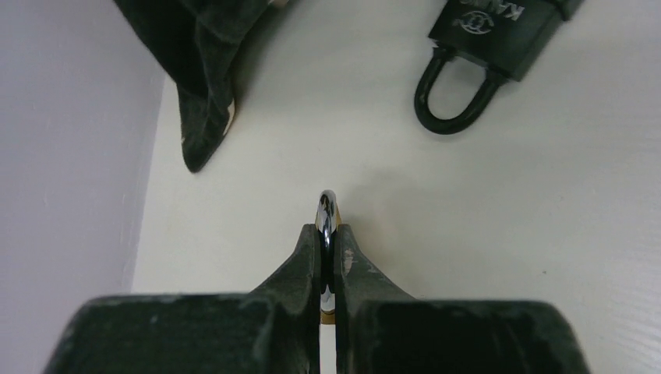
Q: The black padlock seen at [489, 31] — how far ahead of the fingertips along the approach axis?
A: 3 inches.
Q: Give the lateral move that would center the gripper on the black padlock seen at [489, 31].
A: 3 inches to the right.
